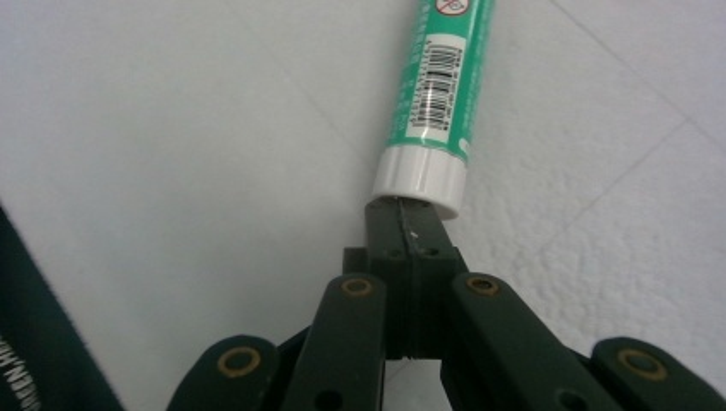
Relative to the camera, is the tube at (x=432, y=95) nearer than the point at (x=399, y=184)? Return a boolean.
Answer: false
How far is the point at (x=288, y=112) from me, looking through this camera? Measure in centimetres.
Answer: About 13.4 cm from the camera.
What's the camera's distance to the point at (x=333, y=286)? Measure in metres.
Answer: Roughly 0.070 m.
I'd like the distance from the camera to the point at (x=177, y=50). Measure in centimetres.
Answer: Somewhere near 14.1 cm.
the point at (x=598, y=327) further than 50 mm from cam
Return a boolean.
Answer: true
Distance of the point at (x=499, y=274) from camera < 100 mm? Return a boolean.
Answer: false
